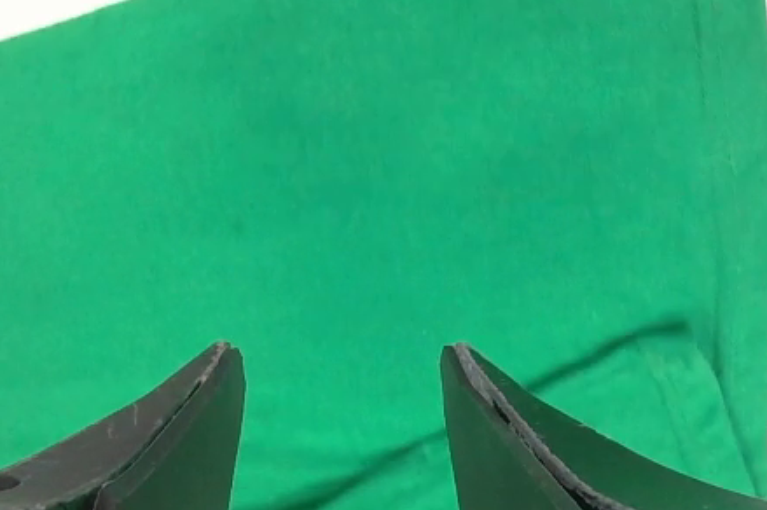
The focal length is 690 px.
Lateral offset, tool tip to the bright green soft-fabric t-shirt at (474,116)? (in cm) A rough figure will do.
Answer:
4 cm to the right
Tell me whether the jaws would still fall short of the bright green soft-fabric t-shirt once pushed 4 cm along their axis. (yes/no)
Answer:
yes
